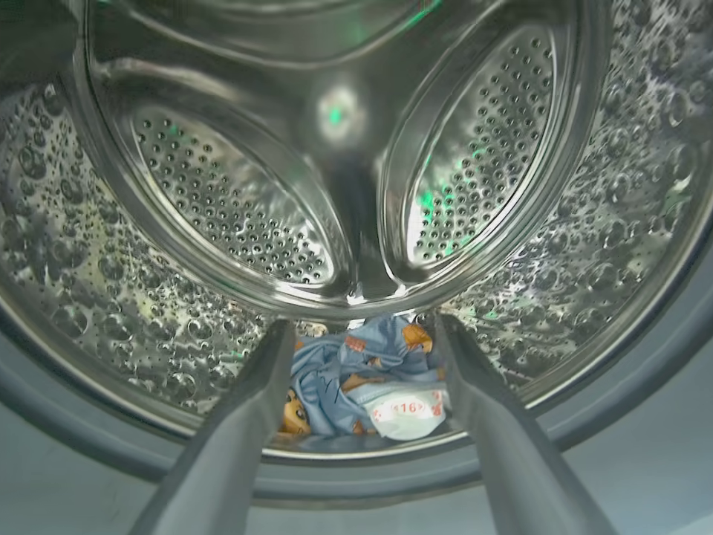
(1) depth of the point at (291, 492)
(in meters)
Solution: The depth is 0.20 m.
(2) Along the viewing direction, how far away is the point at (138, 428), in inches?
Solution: Close to 8 in.
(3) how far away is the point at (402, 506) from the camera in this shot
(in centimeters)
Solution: 19 cm, roughly.
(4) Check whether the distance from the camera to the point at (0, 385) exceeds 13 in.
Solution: No
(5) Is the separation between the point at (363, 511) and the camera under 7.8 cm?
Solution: No
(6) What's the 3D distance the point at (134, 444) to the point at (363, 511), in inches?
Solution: Around 5 in, point to point.
